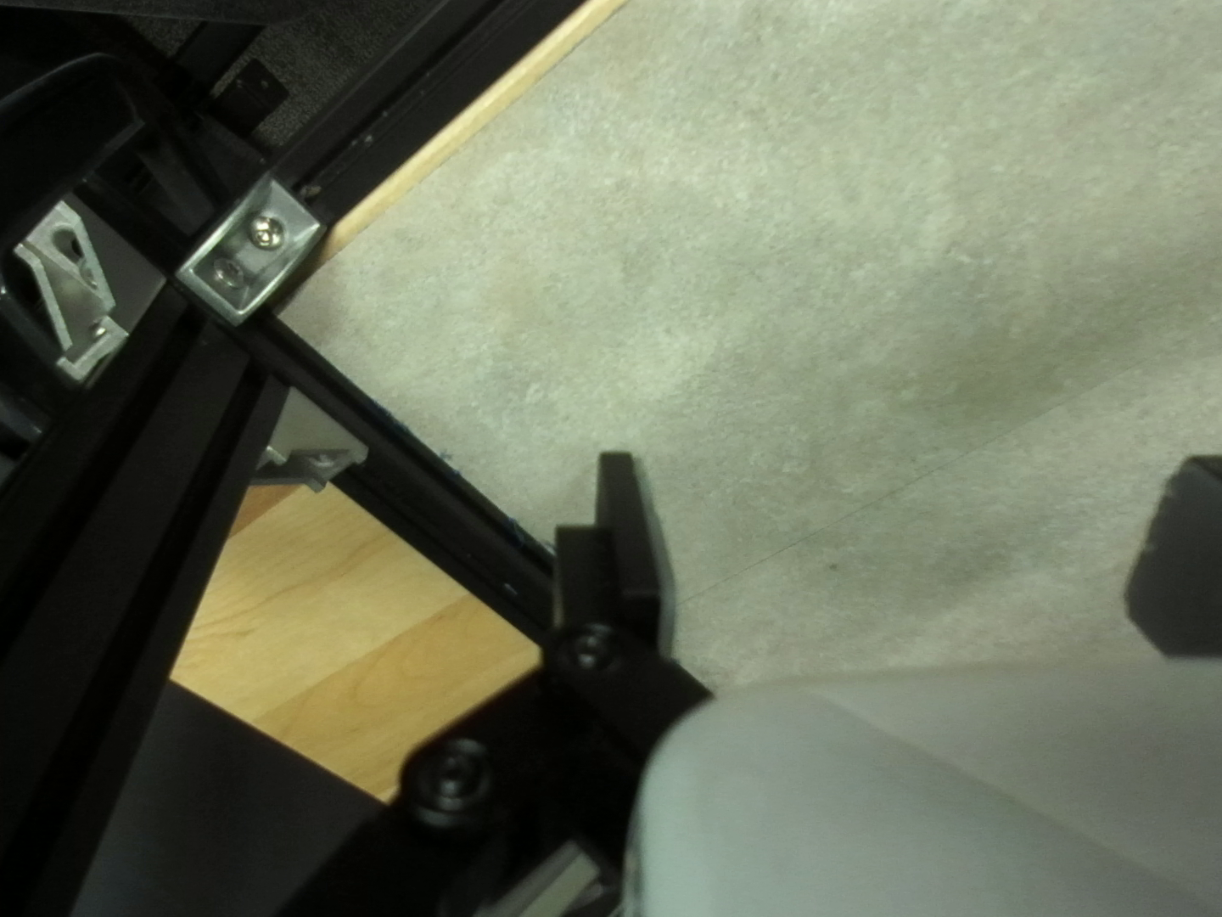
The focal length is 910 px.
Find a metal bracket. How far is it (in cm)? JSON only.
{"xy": [263, 237], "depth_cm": 22.9}
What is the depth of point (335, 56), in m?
1.057
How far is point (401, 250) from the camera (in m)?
0.237
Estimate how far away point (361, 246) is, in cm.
23.6
